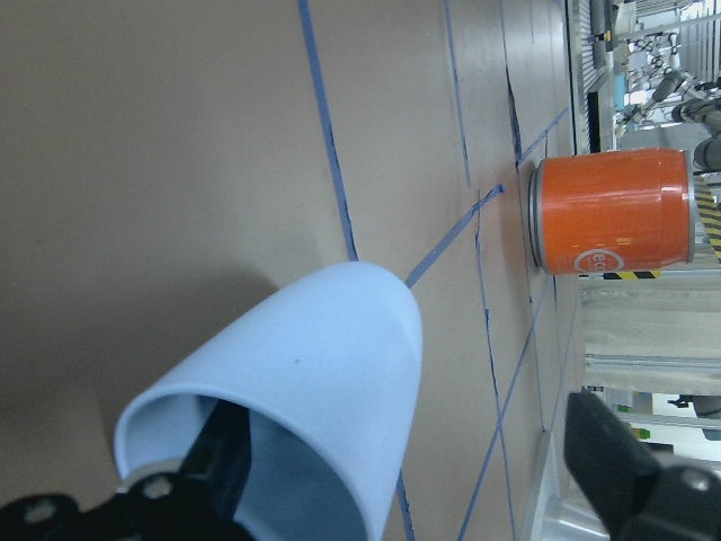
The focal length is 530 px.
For this image, determine the depth of point column 281, row 327. [meters]
approx. 0.15 m

Is point column 559, row 512 more than 1.2 m from where the picture was taken? (yes/no)
no

distance camera point column 242, row 212
[meters]
approx. 0.21 m

Guess how far point column 287, row 445 is from the lens. [meters]
approx. 0.18 m

Would you say point column 491, row 256 or point column 381, row 319 is farther from the camera?
point column 491, row 256

Distance, point column 491, row 256 to point column 287, row 445, in meters?
approx. 0.42 m

What depth would a depth sensor at the camera report for point column 375, row 203, in meters?
approx. 0.31 m

